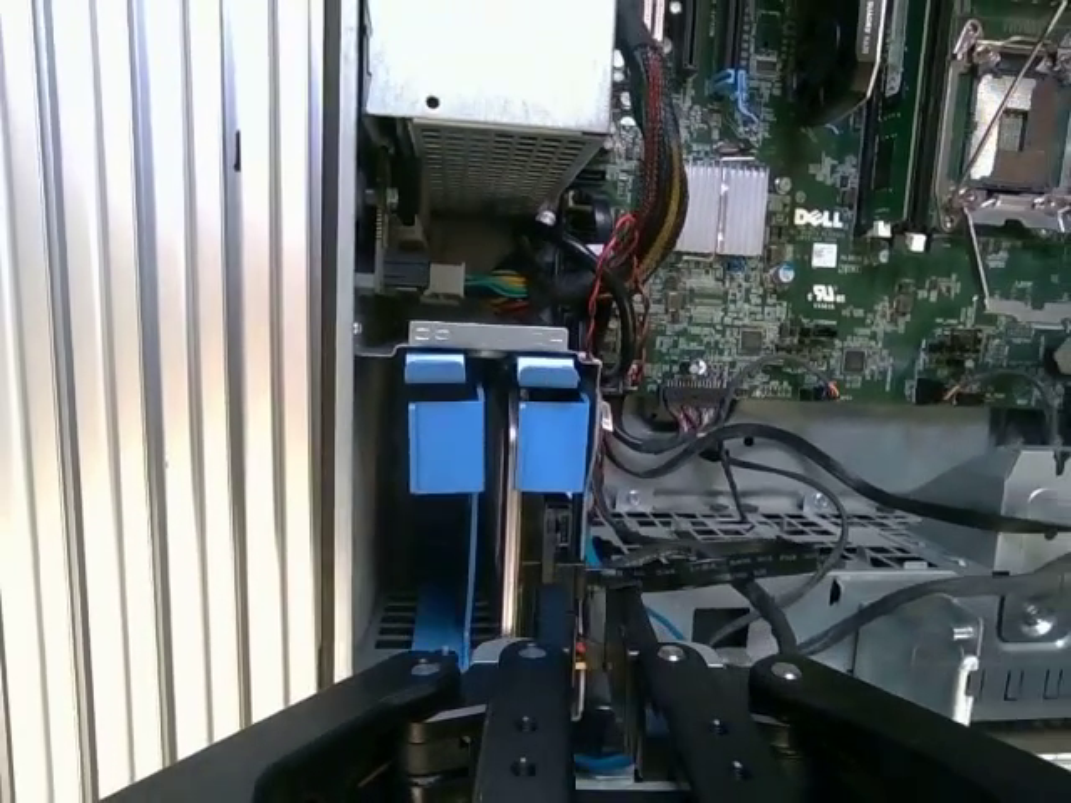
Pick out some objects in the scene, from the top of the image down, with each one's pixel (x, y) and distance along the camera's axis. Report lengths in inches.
- silver heatsink: [502, 104]; 6.6 in
- silver heatsink: [728, 198]; 12.5 in
- black cable: [571, 246]; 9.5 in
- black cable: [614, 285]; 9.6 in
- green motherboard: [872, 291]; 13.4 in
- black cable: [758, 363]; 13.1 in
- black cable: [835, 556]; 10.7 in

